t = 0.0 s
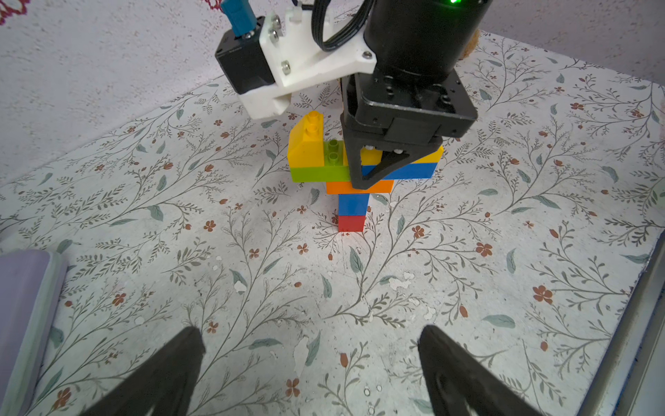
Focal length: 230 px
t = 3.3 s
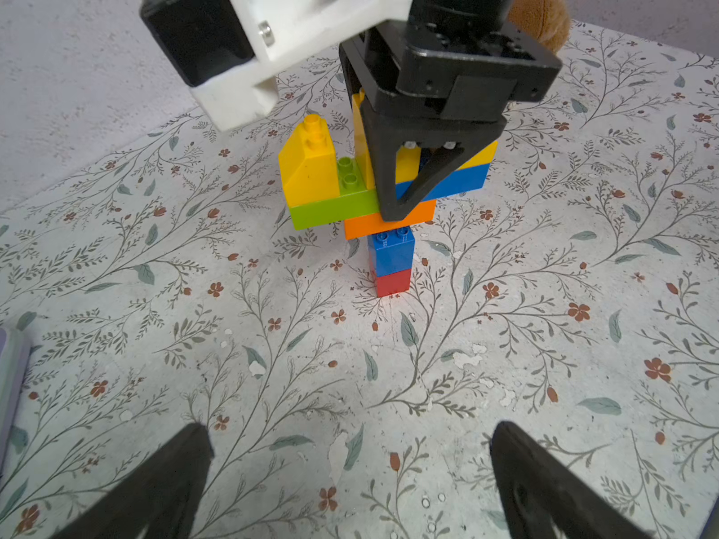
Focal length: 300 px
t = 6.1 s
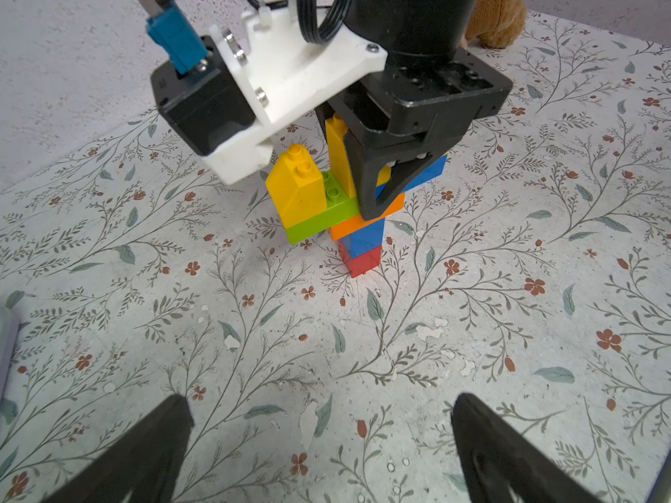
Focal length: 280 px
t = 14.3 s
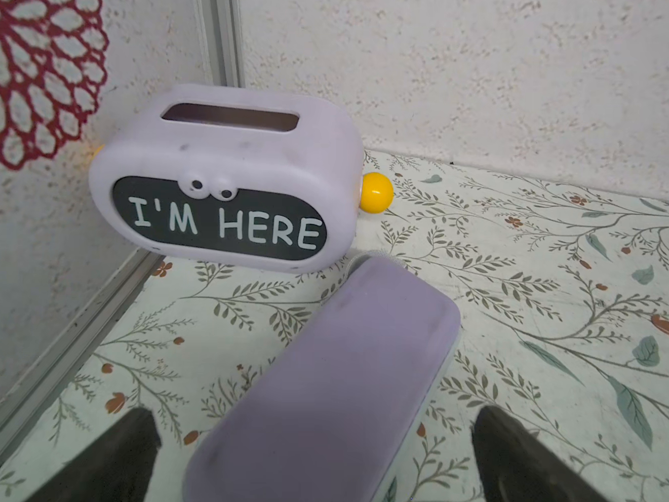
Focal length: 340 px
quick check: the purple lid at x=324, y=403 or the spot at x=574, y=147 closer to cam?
the purple lid at x=324, y=403
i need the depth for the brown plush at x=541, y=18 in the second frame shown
about 34.4 cm
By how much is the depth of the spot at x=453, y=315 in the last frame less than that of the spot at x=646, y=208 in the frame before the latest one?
8.7 cm
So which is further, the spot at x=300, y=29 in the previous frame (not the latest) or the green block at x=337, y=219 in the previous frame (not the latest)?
the green block at x=337, y=219 in the previous frame (not the latest)
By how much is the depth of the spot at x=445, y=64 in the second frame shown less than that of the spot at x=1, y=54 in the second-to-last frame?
24.2 cm
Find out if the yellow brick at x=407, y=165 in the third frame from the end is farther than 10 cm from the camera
yes
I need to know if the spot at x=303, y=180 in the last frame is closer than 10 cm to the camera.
no
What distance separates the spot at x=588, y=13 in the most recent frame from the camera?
about 30.9 cm
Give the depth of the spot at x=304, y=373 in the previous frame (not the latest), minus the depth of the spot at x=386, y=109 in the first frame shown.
12.0 cm
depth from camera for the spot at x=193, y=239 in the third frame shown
about 32.4 cm
